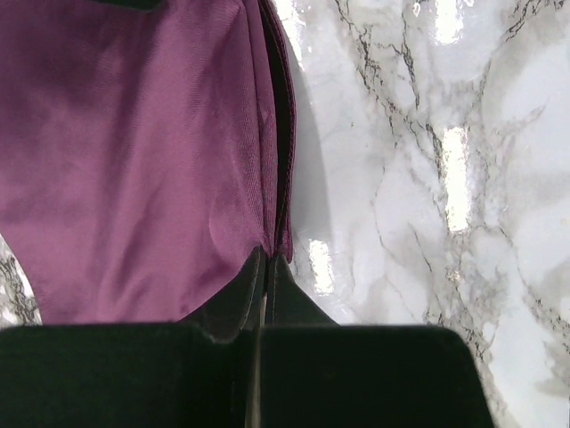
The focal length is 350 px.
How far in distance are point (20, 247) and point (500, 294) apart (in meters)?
0.324

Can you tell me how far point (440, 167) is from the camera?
19.1cm

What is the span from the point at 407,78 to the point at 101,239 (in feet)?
0.714

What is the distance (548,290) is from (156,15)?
272 mm

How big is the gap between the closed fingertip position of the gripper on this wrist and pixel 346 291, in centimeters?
8.7

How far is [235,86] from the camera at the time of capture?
19.0cm

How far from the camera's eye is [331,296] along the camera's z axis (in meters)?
0.222

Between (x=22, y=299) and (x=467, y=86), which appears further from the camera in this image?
(x=22, y=299)

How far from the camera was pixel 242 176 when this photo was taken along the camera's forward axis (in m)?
0.194

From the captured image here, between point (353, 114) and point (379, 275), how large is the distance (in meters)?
0.097

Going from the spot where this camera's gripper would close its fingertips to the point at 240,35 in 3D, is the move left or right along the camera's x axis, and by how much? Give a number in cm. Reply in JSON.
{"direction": "left", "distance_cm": 1.9}

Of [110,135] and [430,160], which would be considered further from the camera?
[110,135]

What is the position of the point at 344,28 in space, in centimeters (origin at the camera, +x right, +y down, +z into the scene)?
(3.0, -10.1, 18.4)

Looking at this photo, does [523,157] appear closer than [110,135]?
Yes

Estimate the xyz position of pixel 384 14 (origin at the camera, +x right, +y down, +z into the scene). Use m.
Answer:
(0.050, -0.105, 0.179)

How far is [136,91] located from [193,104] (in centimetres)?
3.9

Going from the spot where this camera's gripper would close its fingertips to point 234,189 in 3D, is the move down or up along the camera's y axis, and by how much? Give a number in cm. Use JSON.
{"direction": "up", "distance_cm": 3.5}

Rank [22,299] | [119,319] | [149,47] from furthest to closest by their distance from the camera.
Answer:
[22,299] → [119,319] → [149,47]

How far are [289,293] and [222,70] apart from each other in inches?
5.74

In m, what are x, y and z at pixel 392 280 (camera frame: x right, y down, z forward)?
(0.064, 0.038, 0.212)

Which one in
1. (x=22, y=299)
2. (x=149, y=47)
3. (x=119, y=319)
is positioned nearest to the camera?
(x=149, y=47)

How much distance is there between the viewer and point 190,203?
219mm

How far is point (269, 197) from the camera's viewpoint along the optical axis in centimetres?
19.0

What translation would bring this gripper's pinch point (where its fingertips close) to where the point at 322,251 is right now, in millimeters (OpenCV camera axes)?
(28, 2, 67)

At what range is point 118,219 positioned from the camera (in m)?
0.231

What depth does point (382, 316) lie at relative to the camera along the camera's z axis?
219mm

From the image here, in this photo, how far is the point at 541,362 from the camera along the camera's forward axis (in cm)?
20.7
